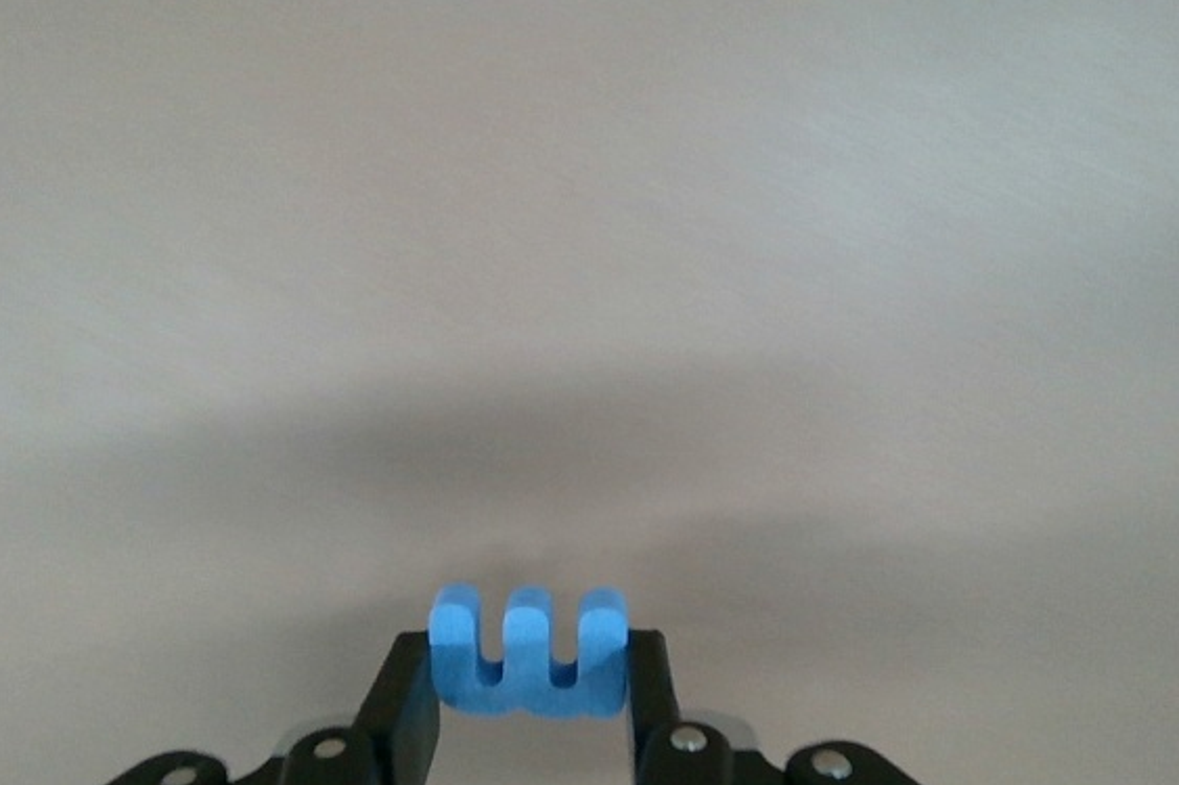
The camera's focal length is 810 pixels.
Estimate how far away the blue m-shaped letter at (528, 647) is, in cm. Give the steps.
Actual span ≈ 2.3 cm
Edges: (527, 712), (530, 586)
Span in the image = √((530 - 527)² + (712 - 586)²) = 126 px
Distance from the camera = focal length × actual span / span in the image = 810 × 2.3 / 126 = 14.8 cm
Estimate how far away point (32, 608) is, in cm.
23.0
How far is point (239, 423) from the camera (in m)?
0.219
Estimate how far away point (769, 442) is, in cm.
20.4
